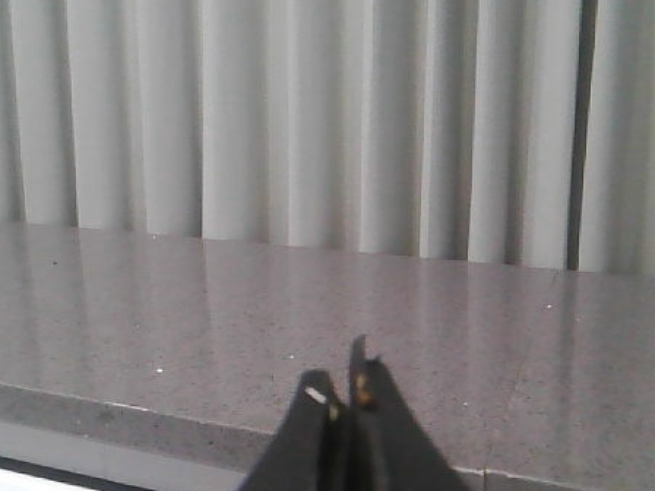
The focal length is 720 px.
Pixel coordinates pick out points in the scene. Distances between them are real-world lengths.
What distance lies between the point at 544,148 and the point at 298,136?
410 millimetres

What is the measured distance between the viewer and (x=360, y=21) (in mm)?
1166

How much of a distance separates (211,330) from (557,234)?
0.571 m

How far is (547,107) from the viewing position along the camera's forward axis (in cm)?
107.9

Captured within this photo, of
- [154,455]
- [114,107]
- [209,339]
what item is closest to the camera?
[154,455]

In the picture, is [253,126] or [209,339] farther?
[253,126]

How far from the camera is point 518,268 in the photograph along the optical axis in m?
1.129

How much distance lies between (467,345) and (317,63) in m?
0.612

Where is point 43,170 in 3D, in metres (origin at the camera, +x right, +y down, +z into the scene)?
(-0.579, -0.154, 1.475)

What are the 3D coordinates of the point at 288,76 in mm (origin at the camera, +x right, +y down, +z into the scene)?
(-66, -288, 1222)

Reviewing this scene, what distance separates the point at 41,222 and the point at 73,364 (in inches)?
32.60

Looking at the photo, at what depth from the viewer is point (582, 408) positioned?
2.145 feet

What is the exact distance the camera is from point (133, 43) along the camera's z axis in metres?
1.349

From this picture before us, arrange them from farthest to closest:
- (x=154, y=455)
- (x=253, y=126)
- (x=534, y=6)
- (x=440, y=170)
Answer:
(x=253, y=126), (x=440, y=170), (x=534, y=6), (x=154, y=455)

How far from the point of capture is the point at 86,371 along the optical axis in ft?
2.448

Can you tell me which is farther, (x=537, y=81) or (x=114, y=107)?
(x=114, y=107)

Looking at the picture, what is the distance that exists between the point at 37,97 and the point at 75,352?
812 millimetres

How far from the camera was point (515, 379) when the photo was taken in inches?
28.21

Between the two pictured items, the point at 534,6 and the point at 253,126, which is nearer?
the point at 534,6

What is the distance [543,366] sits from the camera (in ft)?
2.456

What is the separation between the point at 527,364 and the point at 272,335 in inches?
11.32

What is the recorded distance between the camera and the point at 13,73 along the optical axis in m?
1.464

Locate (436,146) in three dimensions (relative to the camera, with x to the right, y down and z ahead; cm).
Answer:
(17.6, -16.0, 115.9)
